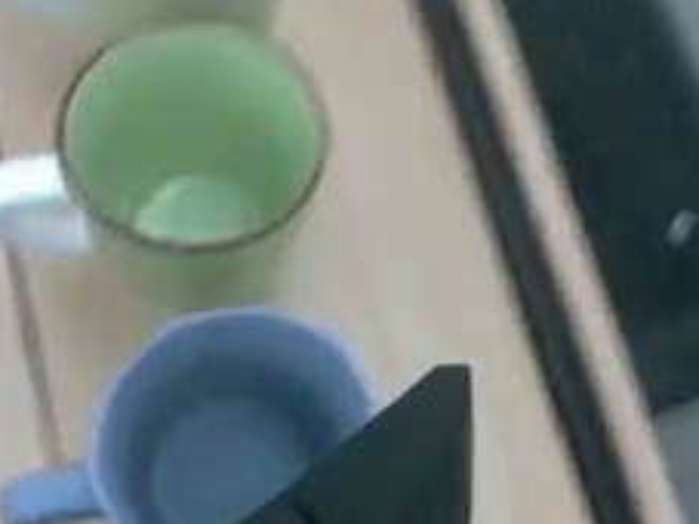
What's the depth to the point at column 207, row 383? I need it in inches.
15.7 in
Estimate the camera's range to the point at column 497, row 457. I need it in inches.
16.6 in
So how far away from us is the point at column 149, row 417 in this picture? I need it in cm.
38.0 cm
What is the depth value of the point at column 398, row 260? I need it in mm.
449 mm
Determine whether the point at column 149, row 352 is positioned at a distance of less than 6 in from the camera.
no
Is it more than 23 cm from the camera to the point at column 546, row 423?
yes
